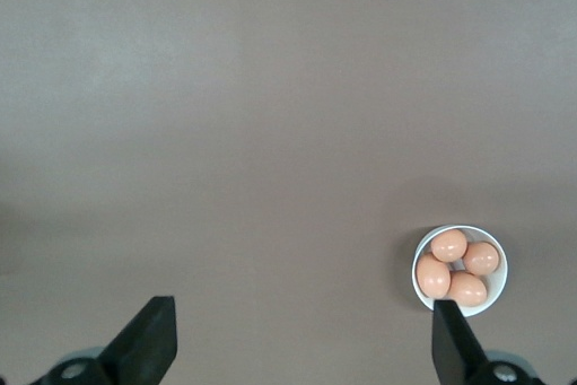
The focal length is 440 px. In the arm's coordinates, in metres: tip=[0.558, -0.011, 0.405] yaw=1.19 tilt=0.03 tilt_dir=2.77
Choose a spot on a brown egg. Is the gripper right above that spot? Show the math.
Brown egg: at (481, 260)
Spot straight below the gripper: (325, 169)
Offset right in the image ≈ 0.191 m
Offset up in the image ≈ -0.111 m
Image right, in the arm's axes = (cos(yaw), sin(yaw)) = (cos(1.19), sin(1.19)) = (0.372, 0.928)
Image up, in the arm's axes = (-sin(yaw), cos(yaw)) = (-0.928, 0.372)
Move = offset right · image right + offset up · image up = 0.191 · (0.372, 0.928) + (-0.111) · (-0.928, 0.372) = (0.174, 0.136) m
New position = tip + move = (0.558, -0.011) + (0.174, 0.136) = (0.732, 0.125) m
Distance to move = √(0.174² + 0.136²) = 0.221 m
Lined up (within 0.02 m)? 0.221 ≥ 0.02, so no
